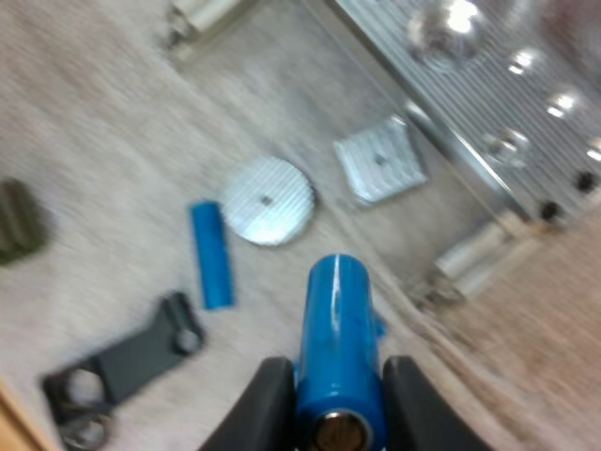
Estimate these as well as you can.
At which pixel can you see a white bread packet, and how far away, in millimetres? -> I can't see the white bread packet here.
Which is at a greater distance from the camera, the spot at (490, 261) or the spot at (288, 412)? -> the spot at (490, 261)
Locate a blue cylinder with one point. -> (338, 349)
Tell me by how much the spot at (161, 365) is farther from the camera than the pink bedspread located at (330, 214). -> This photo doesn't show any pink bedspread.
